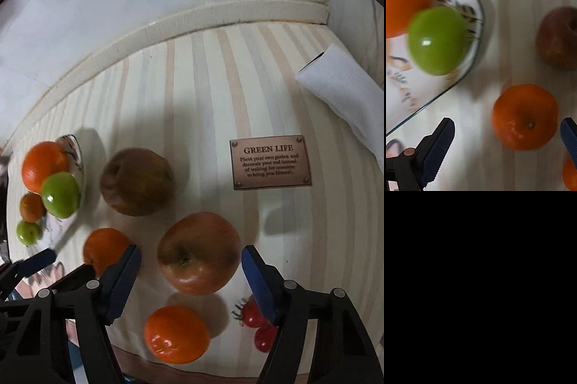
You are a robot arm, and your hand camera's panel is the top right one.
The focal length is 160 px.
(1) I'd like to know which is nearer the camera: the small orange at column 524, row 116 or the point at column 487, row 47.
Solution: the small orange at column 524, row 116
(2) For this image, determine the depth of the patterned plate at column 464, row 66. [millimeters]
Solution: about 142 mm
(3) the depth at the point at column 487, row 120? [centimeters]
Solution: about 17.0 cm
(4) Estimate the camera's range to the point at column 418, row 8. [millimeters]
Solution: about 117 mm
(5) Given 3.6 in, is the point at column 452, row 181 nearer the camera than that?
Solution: no
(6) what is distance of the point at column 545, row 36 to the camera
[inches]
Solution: about 4.8 in
